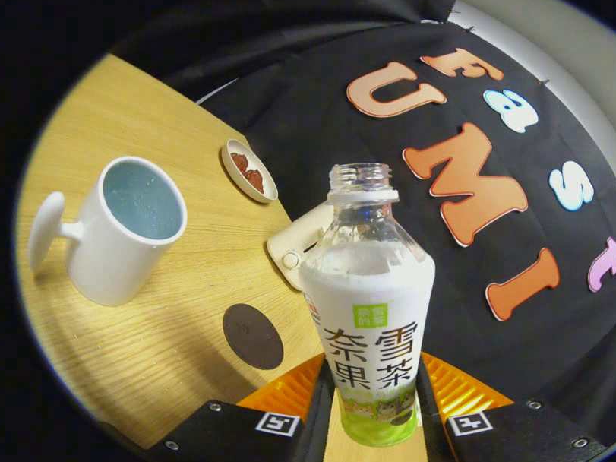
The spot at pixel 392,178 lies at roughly 65.3 centimetres from the camera.
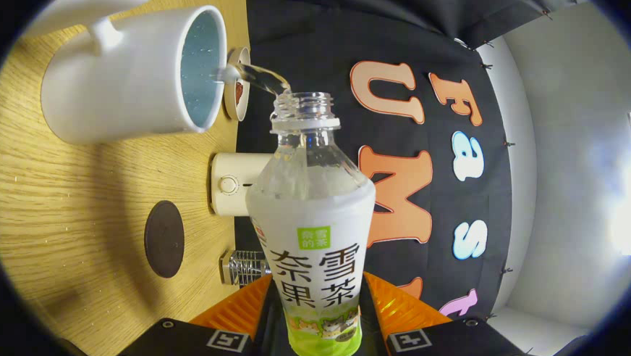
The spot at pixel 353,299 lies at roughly 11.1 centimetres from the camera.
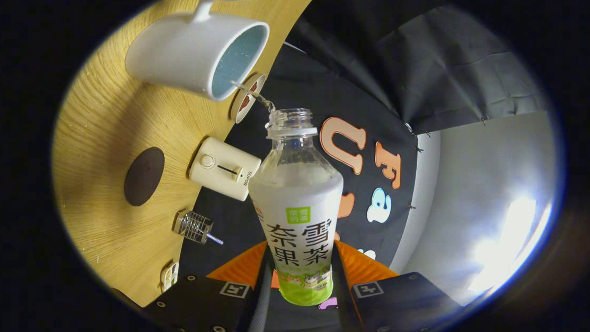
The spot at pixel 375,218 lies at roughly 91.8 centimetres from the camera.
